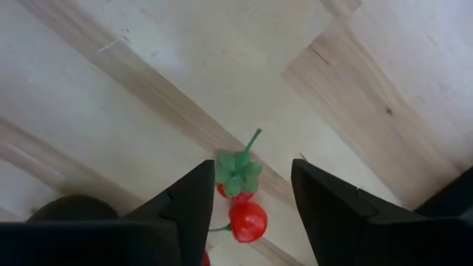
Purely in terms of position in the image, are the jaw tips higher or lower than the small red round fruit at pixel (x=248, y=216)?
Higher.
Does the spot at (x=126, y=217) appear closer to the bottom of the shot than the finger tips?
Yes.
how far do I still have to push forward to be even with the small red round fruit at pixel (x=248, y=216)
Roughly 1.1 in.
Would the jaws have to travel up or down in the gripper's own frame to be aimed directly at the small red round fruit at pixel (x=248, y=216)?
Down.
